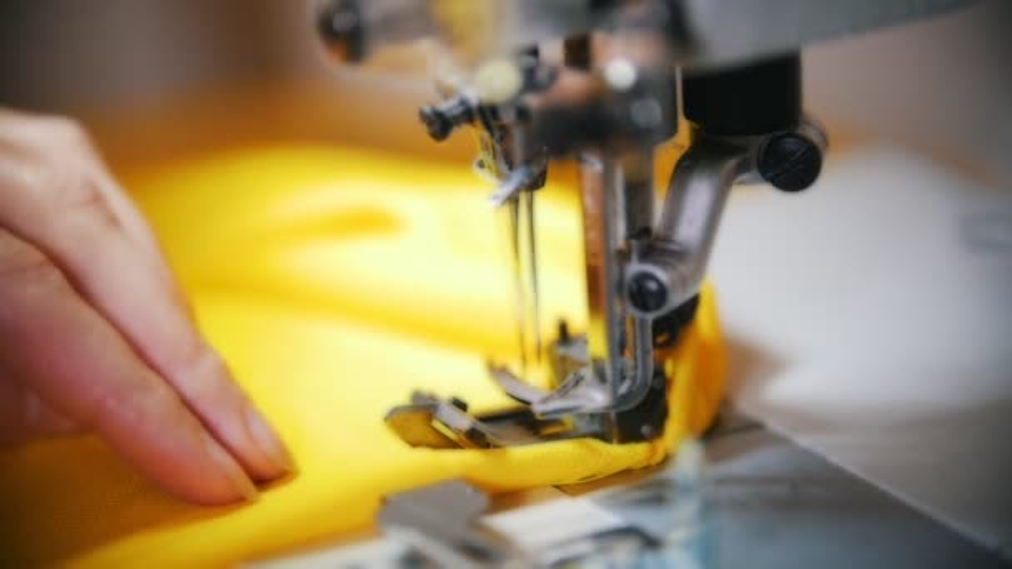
the black knob seen at 791,162 distance from lens = 23.9 cm
depth at the presser foot = 26.2 cm
the sewing machine needle seen at 533,277 camera distance = 25.1 cm
